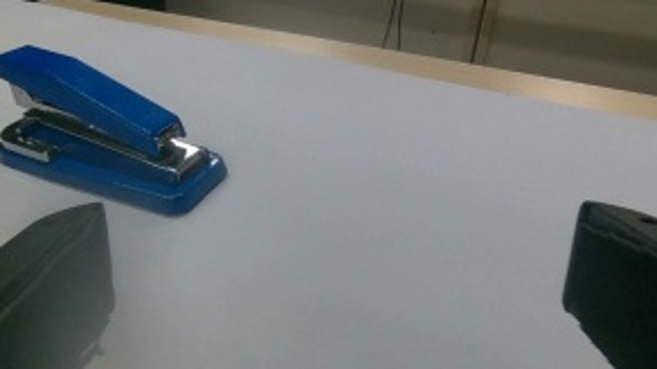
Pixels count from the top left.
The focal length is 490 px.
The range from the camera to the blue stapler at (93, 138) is 0.261 meters.
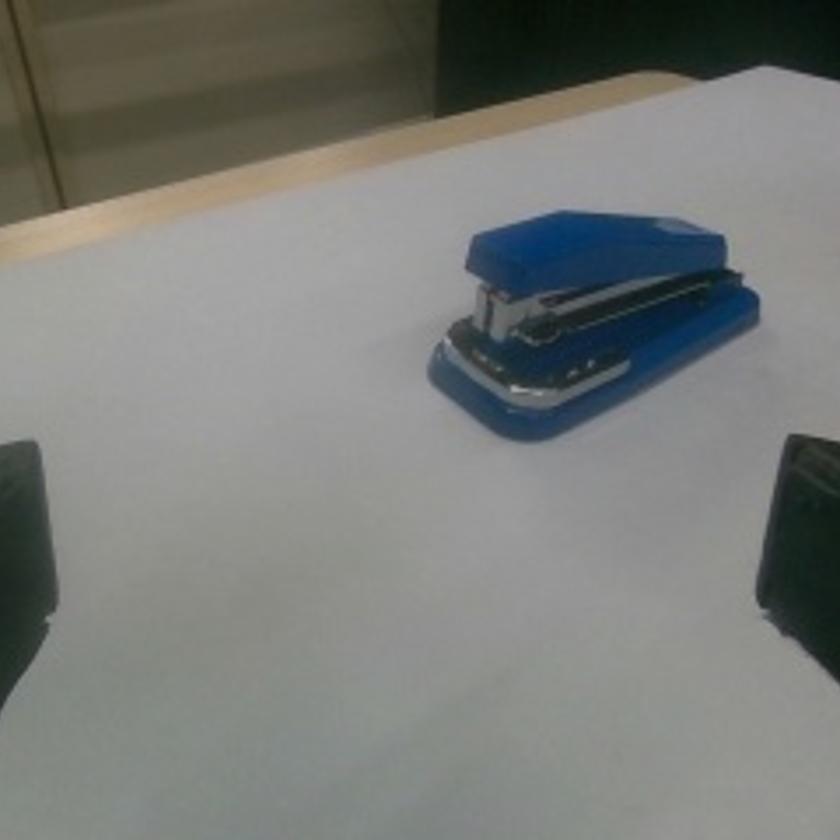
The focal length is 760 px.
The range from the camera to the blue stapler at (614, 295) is 0.267 meters.
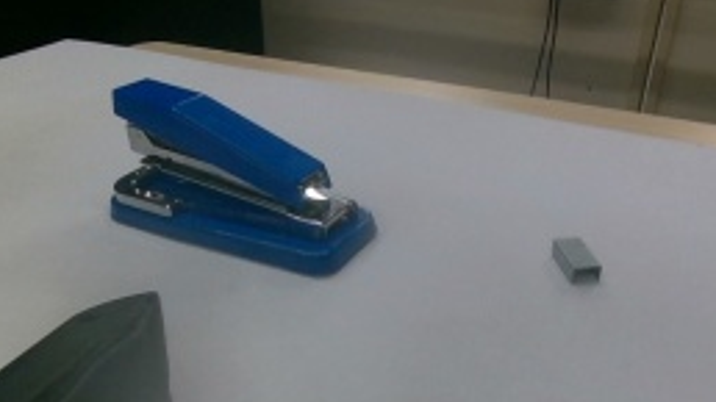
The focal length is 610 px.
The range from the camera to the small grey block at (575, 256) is 0.258 meters.
